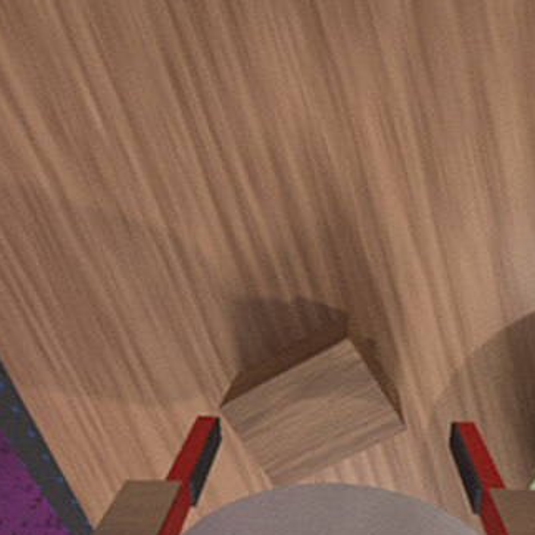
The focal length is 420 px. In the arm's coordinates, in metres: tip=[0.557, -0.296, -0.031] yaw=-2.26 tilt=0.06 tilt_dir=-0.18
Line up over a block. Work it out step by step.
Block: at (313, 403)
Spot straight below the gripper: (336, 404)
Offset right in the image ≈ -0.010 m
Offset up in the image ≈ 0.000 m
Image right, in the arm's axes = (cos(yaw), sin(yaw)) = (cos(-2.26), sin(-2.26)) = (-0.636, -0.772)
Image up, in the arm's axes = (-sin(yaw), cos(yaw)) = (0.772, -0.636)
Move = offset right * image right + offset up * image up = -0.010 * (-0.636, -0.772) + 0.000 * (0.772, -0.636) = (0.006, 0.008) m
Goal = tip + move = (0.557, -0.296) + (0.006, 0.008) = (0.563, -0.288) m
Distance to move = sqrt(0.006^2 + 0.008^2) = 0.010 m
Lined up before the move (within 0.02 m)? 0.010 < 0.02, so yes
